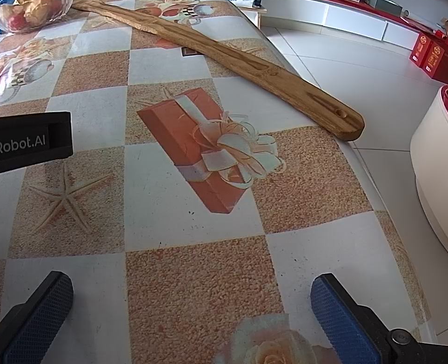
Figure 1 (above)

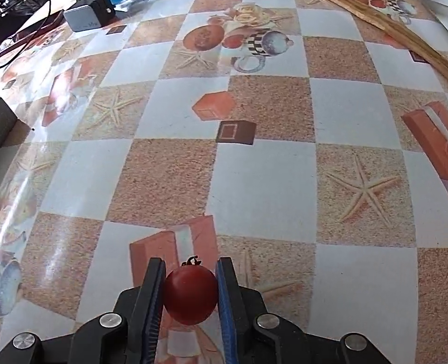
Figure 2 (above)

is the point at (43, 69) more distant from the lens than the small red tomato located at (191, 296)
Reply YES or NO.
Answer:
YES
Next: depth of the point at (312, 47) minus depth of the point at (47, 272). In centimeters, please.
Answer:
7.4 centimetres
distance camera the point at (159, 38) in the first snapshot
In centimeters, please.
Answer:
25.1 centimetres
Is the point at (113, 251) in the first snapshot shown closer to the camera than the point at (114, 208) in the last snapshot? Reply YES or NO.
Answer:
YES
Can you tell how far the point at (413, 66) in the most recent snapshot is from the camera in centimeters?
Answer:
20.1 centimetres
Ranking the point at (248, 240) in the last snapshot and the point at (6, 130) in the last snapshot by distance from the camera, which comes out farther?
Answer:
The point at (6, 130) in the last snapshot
